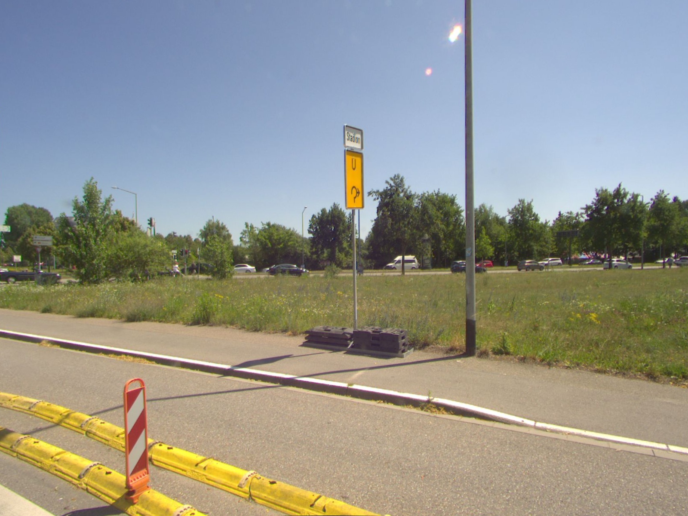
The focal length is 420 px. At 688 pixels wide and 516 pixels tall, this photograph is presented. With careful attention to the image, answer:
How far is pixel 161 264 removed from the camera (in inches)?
1058

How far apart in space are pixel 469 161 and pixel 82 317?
421 inches

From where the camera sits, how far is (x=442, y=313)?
11107 mm

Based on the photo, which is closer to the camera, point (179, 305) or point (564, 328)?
point (564, 328)

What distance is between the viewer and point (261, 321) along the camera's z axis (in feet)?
29.2

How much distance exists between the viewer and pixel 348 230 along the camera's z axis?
72.2 metres

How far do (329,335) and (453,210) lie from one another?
71.0m

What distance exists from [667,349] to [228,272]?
30048mm

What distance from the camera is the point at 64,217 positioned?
23477 millimetres

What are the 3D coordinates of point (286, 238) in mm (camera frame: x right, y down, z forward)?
(-9120, -2890, 66249)

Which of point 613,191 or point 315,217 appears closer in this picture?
point 613,191

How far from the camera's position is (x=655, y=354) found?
226 inches

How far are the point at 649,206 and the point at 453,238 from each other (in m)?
29.7

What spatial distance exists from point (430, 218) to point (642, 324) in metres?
38.8

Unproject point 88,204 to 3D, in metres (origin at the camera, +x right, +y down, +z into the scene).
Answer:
(-14.98, -3.00, 24.26)

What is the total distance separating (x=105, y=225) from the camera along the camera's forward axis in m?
24.4

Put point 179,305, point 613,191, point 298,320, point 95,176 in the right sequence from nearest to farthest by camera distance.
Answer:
point 298,320 → point 179,305 → point 95,176 → point 613,191

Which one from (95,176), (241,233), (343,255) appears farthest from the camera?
(343,255)

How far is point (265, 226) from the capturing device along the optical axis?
68385 millimetres

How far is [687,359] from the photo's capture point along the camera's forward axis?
591cm

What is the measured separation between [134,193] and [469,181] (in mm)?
51532

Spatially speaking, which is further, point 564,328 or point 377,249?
point 377,249

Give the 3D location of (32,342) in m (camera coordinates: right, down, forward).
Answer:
(-6.54, 1.69, 8.58)
